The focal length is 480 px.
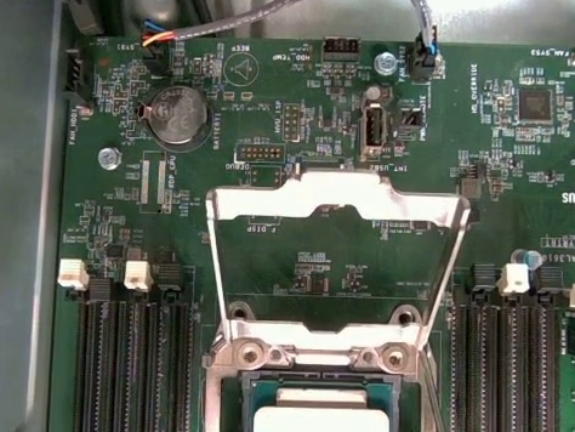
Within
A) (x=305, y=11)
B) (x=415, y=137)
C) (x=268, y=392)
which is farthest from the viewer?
(x=305, y=11)

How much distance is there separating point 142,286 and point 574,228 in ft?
0.472

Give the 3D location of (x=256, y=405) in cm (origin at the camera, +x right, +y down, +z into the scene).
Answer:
(-1.0, 5.9, 14.6)

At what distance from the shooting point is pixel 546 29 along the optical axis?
18.6 centimetres

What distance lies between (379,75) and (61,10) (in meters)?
0.112

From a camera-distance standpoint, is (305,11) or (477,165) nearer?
(477,165)

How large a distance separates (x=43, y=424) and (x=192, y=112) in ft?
0.378

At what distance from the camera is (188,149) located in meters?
0.167

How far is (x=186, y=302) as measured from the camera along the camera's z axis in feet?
0.520

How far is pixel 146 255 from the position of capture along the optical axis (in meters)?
0.163

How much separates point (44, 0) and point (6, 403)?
0.128 m

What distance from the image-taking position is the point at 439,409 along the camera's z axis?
141mm

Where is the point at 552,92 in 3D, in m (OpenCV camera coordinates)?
(0.092, -0.043, 0.167)

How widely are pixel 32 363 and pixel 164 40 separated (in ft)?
0.366

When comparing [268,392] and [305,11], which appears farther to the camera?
[305,11]

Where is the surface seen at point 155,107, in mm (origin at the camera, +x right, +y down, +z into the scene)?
(-44, -36, 165)

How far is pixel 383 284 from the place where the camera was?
0.524ft

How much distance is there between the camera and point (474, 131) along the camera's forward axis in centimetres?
16.6

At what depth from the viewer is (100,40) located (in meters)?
0.174

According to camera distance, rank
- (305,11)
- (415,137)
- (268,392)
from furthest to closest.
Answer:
(305,11) → (415,137) → (268,392)

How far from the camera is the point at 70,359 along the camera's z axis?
0.517 ft

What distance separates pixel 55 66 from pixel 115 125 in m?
0.027
